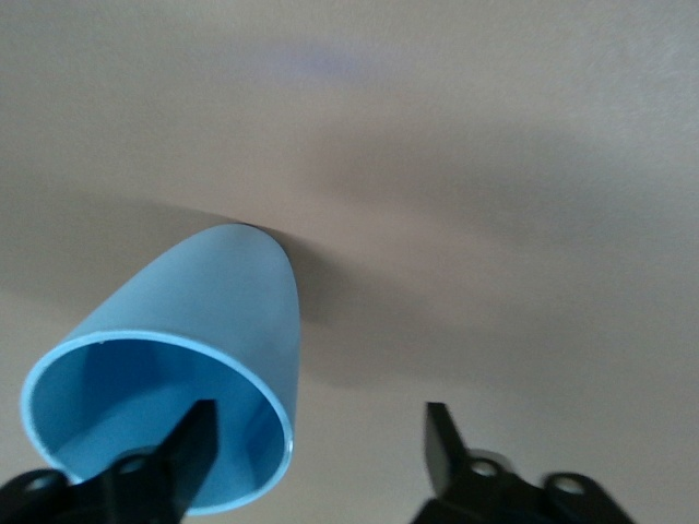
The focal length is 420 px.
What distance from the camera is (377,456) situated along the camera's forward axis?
27.8cm

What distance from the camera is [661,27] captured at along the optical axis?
0.165 meters

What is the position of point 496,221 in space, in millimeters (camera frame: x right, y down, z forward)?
(69, -21, 203)

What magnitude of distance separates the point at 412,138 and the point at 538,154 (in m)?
0.058

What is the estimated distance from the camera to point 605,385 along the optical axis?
9.73 inches

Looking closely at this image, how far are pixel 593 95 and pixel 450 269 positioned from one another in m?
0.098

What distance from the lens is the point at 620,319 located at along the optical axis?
22.6 cm

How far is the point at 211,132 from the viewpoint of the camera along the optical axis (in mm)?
187

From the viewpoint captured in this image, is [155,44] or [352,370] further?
[352,370]

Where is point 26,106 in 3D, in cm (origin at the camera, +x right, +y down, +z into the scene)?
(-14.2, -6.9, 18.3)

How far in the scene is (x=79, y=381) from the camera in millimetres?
139

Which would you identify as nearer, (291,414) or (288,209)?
(291,414)

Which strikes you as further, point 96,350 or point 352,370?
point 352,370

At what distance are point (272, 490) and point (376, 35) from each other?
29.0cm

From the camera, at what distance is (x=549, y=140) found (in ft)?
0.608

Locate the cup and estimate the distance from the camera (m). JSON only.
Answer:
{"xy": [206, 329], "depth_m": 0.116}

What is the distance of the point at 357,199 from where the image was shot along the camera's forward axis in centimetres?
19.9

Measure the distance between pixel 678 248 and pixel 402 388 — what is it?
0.161 metres
